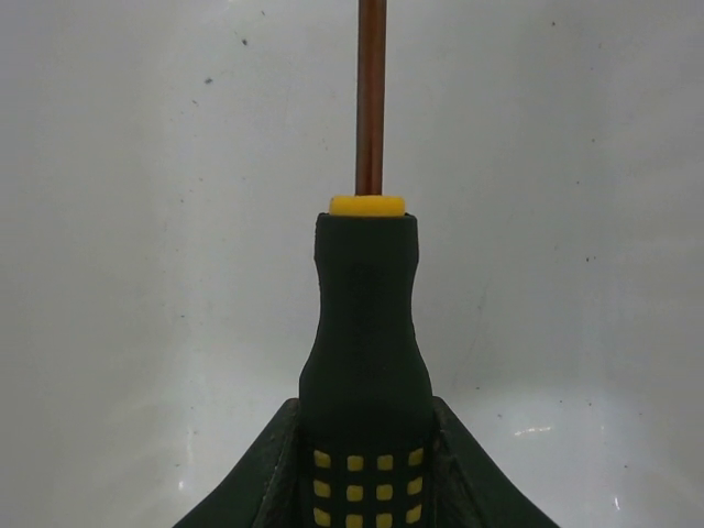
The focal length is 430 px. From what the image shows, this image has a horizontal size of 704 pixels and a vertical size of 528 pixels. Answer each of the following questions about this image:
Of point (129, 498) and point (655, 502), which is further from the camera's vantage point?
point (129, 498)

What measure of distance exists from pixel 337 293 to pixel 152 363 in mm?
101

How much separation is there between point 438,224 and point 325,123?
0.153 feet

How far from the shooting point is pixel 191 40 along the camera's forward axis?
143 millimetres

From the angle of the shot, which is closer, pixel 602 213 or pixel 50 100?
pixel 602 213

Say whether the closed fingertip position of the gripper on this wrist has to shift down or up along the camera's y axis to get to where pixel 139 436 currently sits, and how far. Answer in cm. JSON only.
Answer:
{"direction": "down", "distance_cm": 2.5}

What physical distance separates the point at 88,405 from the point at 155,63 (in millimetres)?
122

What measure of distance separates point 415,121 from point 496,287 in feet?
0.181

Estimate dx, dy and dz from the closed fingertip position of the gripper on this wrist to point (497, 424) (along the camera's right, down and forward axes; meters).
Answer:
(0.040, 0.012, 0.031)

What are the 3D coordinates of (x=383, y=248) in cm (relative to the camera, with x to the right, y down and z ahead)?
(0.5, -0.3, 7.5)

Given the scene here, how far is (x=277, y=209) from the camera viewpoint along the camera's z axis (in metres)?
0.135

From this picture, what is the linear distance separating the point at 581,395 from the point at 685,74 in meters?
0.089

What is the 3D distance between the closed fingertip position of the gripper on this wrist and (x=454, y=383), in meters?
0.043

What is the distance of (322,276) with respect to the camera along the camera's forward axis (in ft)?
0.256

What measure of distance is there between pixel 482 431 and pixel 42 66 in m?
0.196

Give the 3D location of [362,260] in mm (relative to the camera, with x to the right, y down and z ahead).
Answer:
(1, -1, 74)

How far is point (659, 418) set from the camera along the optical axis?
0.387ft

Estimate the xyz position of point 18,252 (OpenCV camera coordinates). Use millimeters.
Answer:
(-125, -5, 157)

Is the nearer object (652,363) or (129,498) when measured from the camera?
(652,363)

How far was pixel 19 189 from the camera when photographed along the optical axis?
0.514 ft

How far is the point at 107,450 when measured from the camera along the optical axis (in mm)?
150

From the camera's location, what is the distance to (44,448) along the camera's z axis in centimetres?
15.5

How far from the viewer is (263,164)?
13.6 cm

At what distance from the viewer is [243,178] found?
0.448 ft

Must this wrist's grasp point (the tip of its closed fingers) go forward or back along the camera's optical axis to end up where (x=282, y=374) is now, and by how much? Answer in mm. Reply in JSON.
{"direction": "forward", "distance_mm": 40}
